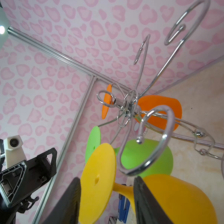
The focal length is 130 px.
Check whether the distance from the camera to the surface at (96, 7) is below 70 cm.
Yes.
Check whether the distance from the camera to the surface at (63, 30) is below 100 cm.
Yes.
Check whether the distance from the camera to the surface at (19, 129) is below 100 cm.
Yes.
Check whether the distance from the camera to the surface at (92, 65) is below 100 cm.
Yes.
